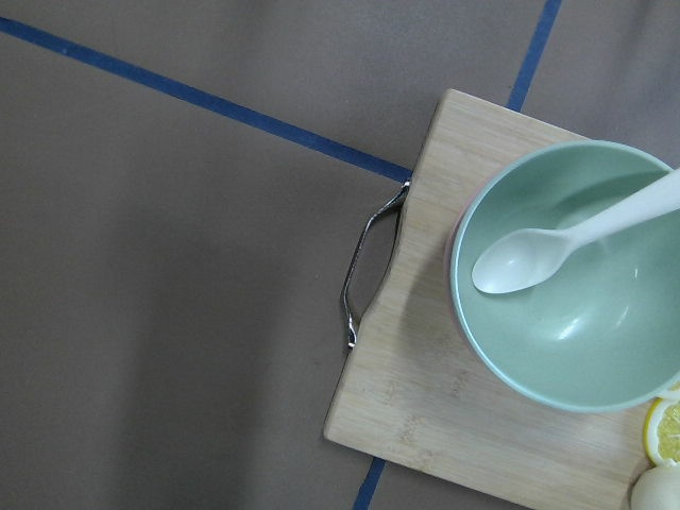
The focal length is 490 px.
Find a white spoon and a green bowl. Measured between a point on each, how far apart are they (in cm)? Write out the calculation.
White spoon: at (527, 255), depth ≈ 28.0 cm
Green bowl: at (587, 340), depth ≈ 28.6 cm
Offset across the image ≈ 6.2 cm
Depth offset = 28.6 - 28.0 = 0.6 cm
Distance = √(offset across the image² + depth offset²) = √(6.2² + 0.6²) = 6.2 cm
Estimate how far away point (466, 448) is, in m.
0.32
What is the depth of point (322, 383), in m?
0.33
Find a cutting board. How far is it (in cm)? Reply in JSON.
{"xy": [419, 404], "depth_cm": 31.8}
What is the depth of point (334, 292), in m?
0.32
